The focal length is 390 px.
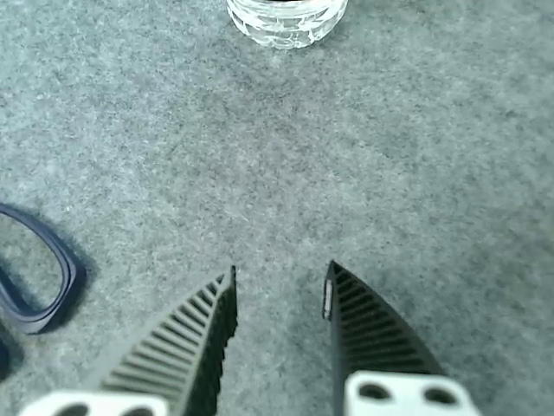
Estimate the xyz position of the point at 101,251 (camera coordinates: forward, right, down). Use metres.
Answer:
(0.166, -0.073, 0.018)

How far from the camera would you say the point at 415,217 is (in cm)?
16.2

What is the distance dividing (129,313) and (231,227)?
54 mm

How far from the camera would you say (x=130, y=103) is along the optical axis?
183mm

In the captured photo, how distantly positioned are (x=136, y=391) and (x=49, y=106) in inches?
6.21

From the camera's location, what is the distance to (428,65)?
7.02 inches

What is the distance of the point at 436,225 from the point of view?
0.16 meters

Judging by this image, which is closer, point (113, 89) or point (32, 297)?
point (32, 297)

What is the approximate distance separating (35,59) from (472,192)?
0.21 metres

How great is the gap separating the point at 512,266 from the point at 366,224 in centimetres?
5.8

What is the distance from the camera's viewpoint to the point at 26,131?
18.3 centimetres

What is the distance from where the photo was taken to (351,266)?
15.8 centimetres

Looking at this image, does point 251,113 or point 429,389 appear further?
point 251,113

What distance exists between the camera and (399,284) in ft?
0.51

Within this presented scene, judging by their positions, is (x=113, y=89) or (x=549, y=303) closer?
(x=549, y=303)

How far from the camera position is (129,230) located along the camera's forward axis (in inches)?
6.61

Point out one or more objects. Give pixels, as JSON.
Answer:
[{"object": "glass jar", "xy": [285, 17]}]

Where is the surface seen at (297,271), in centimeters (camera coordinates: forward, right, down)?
(15.9, 0.9, 2.6)
